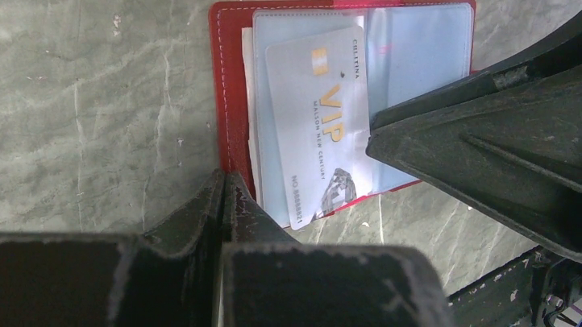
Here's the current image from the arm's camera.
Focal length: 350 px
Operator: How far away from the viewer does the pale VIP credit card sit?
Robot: Maybe 15.5 cm.
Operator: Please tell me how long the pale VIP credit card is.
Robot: About 8.5 cm, I think.
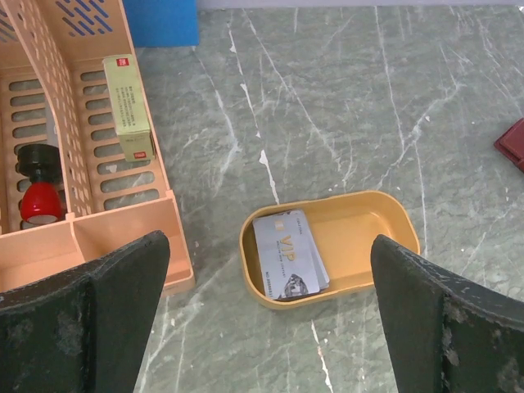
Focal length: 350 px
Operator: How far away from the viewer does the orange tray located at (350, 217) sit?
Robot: Maybe 42.5 cm.
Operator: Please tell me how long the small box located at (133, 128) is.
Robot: About 12.2 cm, I think.
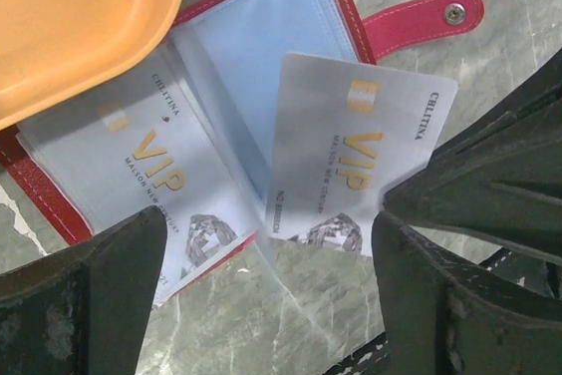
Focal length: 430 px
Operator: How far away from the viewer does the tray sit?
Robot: Maybe 14.8 cm.
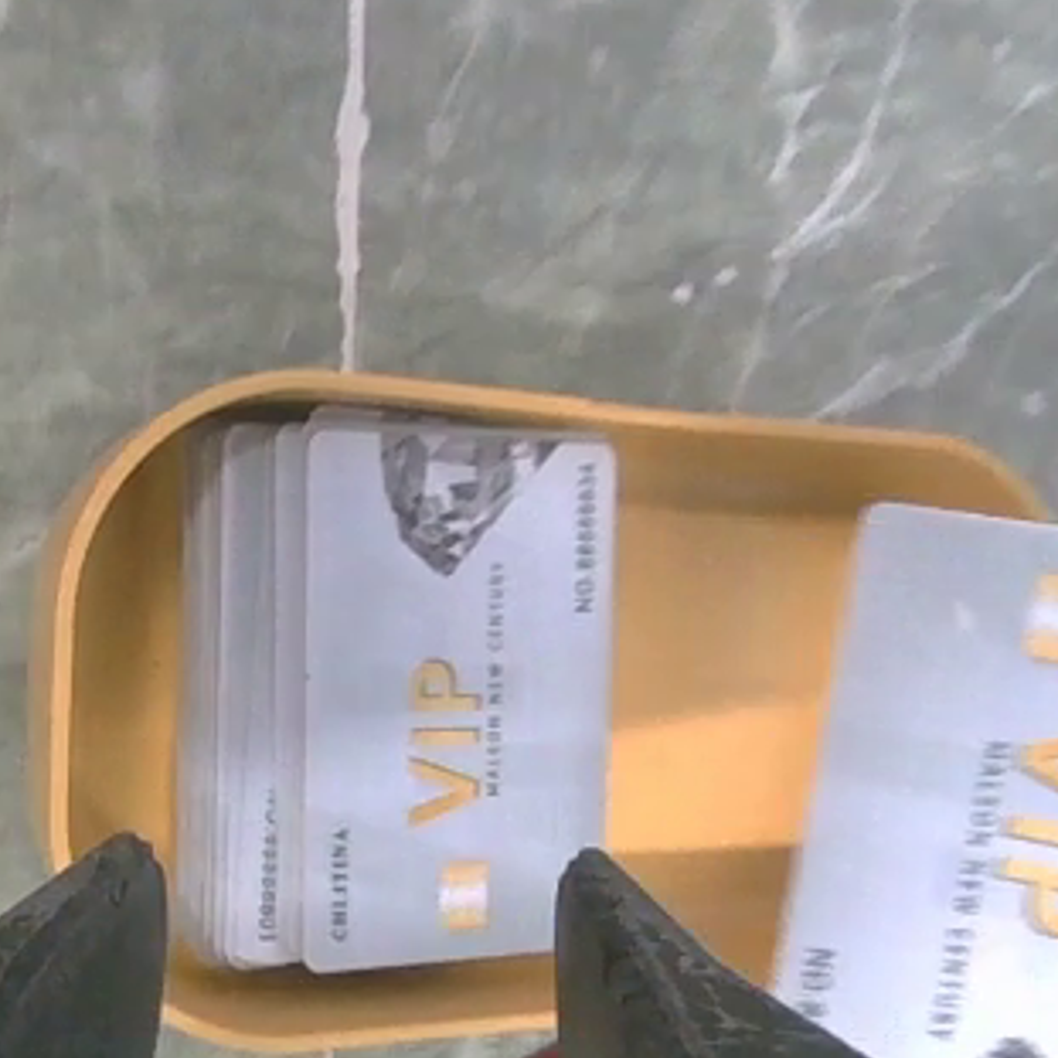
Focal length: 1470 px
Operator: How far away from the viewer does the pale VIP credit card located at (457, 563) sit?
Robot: Maybe 23.7 cm.
